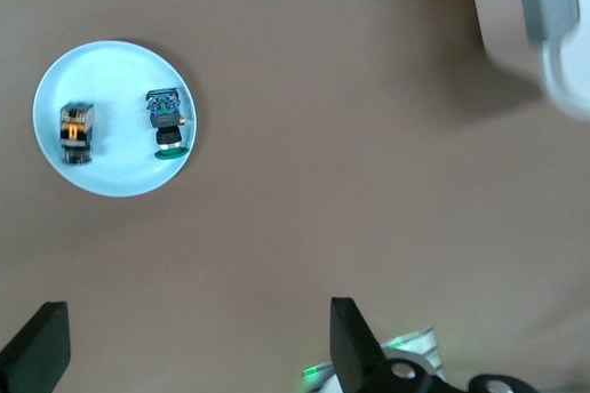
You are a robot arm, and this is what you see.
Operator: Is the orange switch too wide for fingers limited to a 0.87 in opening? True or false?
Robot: true
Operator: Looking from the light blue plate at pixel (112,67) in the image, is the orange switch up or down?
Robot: down
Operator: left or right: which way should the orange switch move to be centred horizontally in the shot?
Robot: right
